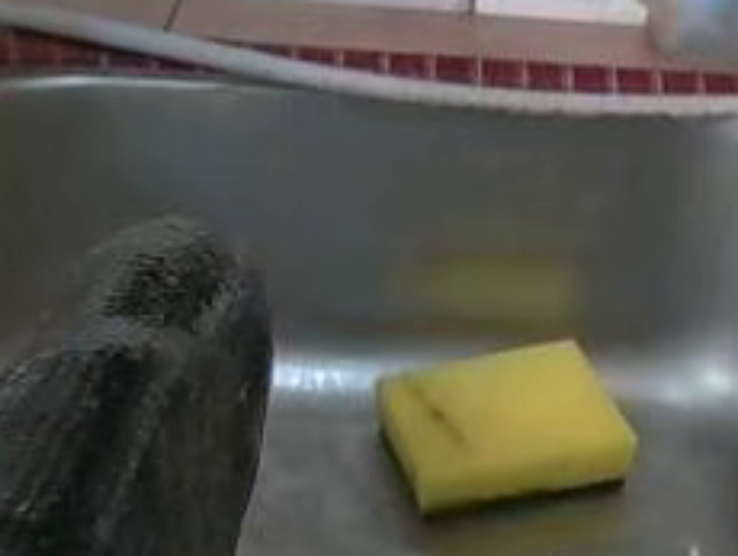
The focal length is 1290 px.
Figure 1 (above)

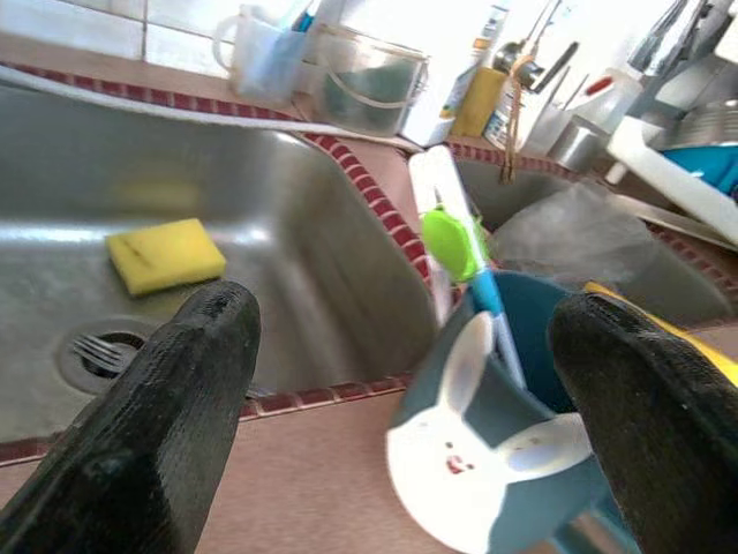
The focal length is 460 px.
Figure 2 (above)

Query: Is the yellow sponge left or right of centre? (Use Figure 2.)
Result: left
